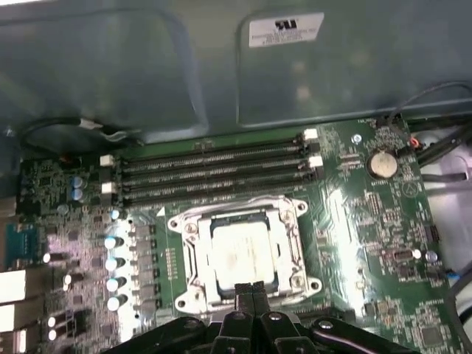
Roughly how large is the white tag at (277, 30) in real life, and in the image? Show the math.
Physical size ≈ 3.0 cm
Endpoints: (249, 34), (320, 26)
Size in pixels = sqrt((320 - 249)^2 + (34 - 26)^2) = 71 px
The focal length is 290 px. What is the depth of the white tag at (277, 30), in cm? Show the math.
Distance from the camera = focal length * physical size / size in pixels = 290 * 3.0 / 71 = 12.3 cm
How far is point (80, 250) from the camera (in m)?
0.211
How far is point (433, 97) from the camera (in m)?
0.213
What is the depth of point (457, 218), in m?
0.229
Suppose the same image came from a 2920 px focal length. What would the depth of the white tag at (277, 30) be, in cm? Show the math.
Distance from the camera = focal length * physical size / size in pixels = 2920 * 3.0 / 71 = 123.4 cm
